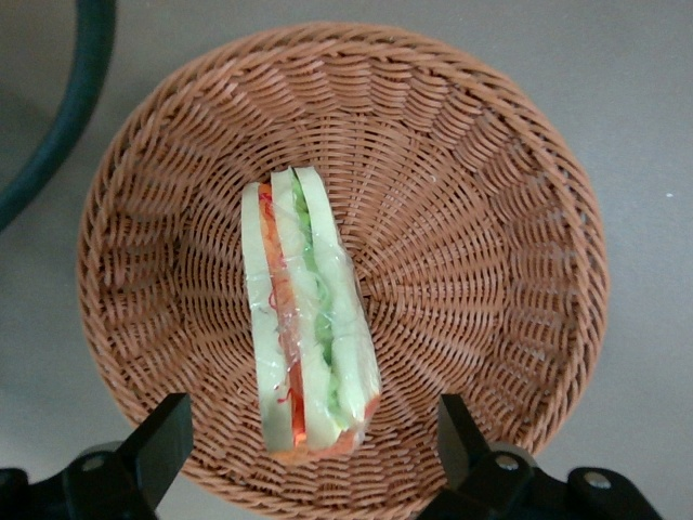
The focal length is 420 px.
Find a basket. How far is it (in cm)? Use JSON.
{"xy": [466, 218], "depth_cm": 25.5}
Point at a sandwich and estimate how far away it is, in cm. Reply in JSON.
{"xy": [309, 326], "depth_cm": 18.4}
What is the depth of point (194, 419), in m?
0.274
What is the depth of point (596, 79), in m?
0.246
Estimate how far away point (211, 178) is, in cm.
26.1
